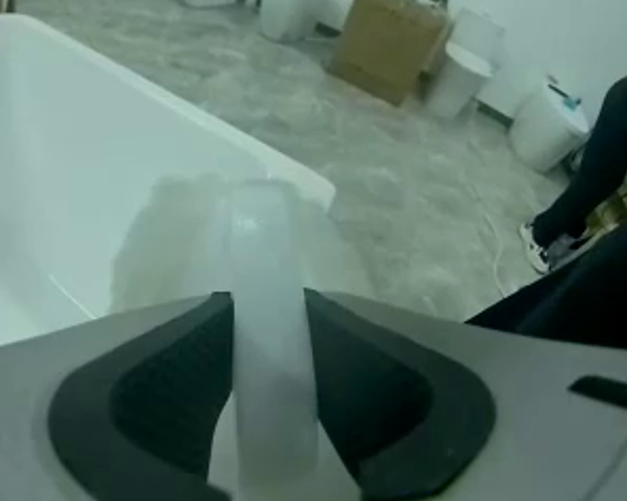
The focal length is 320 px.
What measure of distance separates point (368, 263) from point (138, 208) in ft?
2.716

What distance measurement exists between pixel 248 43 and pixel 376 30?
0.874m

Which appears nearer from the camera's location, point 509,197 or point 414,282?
point 414,282

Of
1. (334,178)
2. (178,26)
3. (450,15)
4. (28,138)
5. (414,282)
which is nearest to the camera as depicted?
(28,138)

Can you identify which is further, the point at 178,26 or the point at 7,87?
the point at 178,26

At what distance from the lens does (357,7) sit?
1.531 m

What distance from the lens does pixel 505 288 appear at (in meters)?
1.313

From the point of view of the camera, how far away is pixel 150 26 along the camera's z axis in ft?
4.969

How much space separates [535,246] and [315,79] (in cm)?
151.3

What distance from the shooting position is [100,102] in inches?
14.99

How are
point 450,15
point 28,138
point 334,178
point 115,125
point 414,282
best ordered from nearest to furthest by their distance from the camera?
point 115,125 → point 28,138 → point 414,282 → point 334,178 → point 450,15

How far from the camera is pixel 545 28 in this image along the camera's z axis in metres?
1.847

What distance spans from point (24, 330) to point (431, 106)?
7.906 ft

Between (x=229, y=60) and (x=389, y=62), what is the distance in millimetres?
1003

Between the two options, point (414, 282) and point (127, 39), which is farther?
point (127, 39)

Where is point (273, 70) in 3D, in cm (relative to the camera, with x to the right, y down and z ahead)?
(-21.8, -105.8, 168.7)

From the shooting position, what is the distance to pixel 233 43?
5.662 feet

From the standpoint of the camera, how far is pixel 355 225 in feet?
3.967

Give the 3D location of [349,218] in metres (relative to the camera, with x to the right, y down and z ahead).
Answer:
(0.135, -0.115, 1.220)

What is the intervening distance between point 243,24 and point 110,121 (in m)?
2.194

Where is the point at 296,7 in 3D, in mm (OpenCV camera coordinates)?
(-63, -1650, 1776)

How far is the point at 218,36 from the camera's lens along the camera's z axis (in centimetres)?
171.4

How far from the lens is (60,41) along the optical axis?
0.351m
